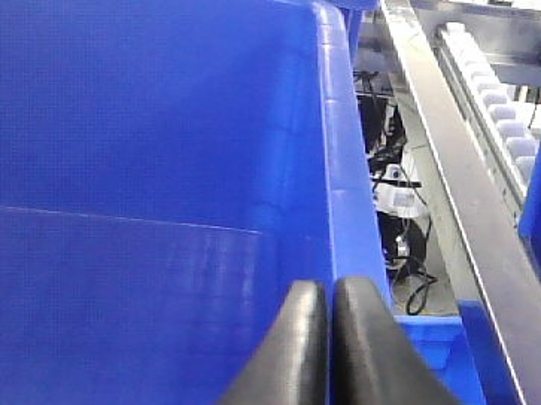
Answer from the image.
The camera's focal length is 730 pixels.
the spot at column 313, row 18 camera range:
16 inches
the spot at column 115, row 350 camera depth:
15 inches
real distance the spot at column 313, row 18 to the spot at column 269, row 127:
3 inches
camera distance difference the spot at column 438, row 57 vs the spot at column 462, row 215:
18 inches
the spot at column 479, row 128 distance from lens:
29 inches
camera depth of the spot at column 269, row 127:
17 inches
